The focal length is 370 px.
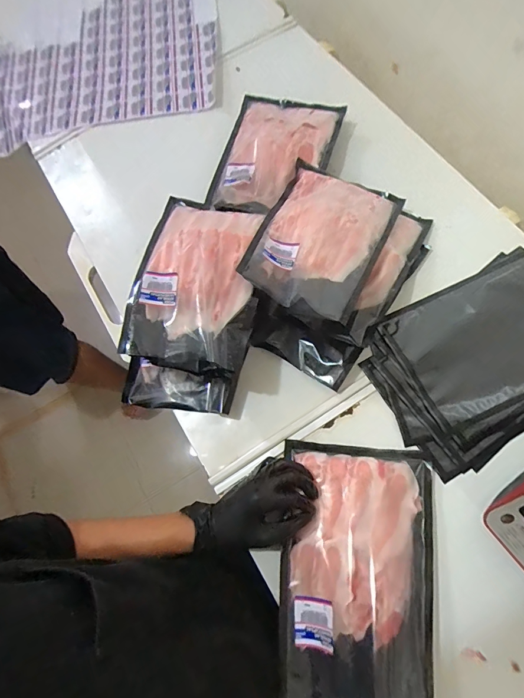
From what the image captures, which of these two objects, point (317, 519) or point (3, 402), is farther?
point (3, 402)

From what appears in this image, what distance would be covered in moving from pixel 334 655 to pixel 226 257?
0.512m

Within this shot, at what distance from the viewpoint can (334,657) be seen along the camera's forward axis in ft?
1.406

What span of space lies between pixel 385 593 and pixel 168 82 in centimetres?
98.7

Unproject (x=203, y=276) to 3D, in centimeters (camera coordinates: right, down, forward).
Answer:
(-8.2, -10.2, 52.3)

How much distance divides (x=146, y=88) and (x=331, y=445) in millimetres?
807

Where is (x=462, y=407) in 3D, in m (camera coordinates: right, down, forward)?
(0.286, 0.084, 0.529)

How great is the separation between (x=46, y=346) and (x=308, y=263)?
105.2 centimetres

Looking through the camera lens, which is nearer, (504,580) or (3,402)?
(504,580)

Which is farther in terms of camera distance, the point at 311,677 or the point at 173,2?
the point at 173,2

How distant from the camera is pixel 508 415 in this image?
52.4cm

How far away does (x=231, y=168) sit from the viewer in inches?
25.39

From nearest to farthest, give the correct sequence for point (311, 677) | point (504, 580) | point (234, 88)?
point (311, 677), point (504, 580), point (234, 88)

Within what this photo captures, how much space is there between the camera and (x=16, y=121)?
2.746 feet

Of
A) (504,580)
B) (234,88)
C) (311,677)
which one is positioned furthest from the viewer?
(234,88)

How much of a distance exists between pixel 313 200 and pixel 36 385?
3.516 ft

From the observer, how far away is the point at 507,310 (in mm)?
581

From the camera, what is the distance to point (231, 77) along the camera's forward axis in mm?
779

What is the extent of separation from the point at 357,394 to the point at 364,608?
10.60 inches

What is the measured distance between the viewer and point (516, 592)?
18.44 inches

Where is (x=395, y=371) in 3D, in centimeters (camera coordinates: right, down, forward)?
(20.2, 3.4, 56.1)

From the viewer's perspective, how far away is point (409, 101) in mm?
788

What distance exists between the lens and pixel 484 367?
550 mm
